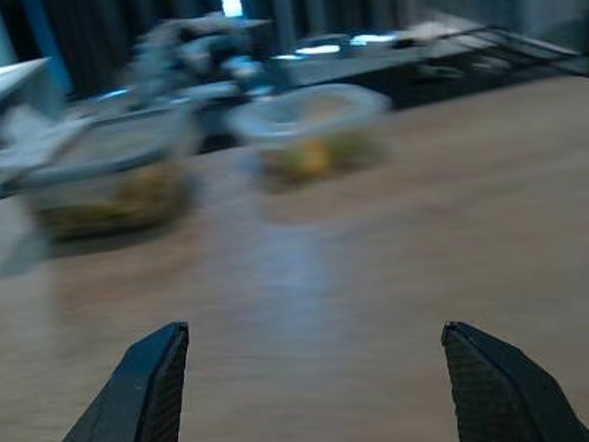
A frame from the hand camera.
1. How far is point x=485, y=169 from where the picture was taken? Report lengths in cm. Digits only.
43.7
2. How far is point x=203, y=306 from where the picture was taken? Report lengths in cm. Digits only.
33.4
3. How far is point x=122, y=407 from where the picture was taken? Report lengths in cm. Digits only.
7.5
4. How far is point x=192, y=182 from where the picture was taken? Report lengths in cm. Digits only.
52.0
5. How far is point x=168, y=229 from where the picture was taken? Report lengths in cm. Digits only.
44.0
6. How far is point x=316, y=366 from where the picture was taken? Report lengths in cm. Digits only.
26.9
